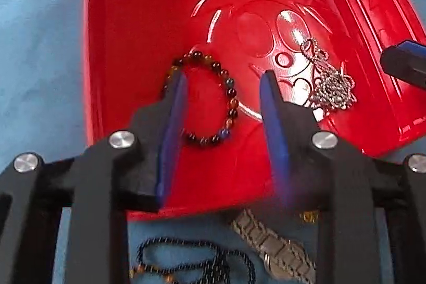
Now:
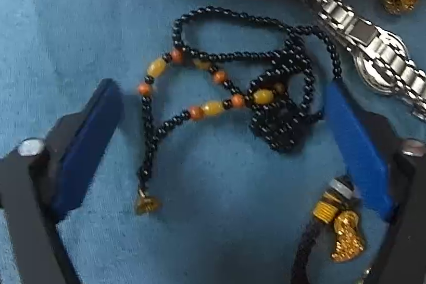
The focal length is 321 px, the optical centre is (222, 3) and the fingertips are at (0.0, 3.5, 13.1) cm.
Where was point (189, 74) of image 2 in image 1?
[149, 278]
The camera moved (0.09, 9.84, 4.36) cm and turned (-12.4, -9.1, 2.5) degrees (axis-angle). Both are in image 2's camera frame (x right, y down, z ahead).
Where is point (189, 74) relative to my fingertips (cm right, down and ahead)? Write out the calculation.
Match in image 1: (149, 278)
Lens distortion: too large to triangulate
Estimated depth ~ 11.9 cm
Right of the camera = (x - centre x) * depth / focal length = (189 - 222) * 11.9 / 321 = -1.2 cm
Down from the camera = (y - centre y) * depth / focal length = (74 - 3) * 11.9 / 321 = 2.6 cm
Offset = (right, down, depth) - fingertips = (-1.2, 2.6, 11.9) - (0.0, 3.5, 13.1) = (-1.2, -0.9, -1.2) cm
Would the fingertips close on that exact spot? maybe
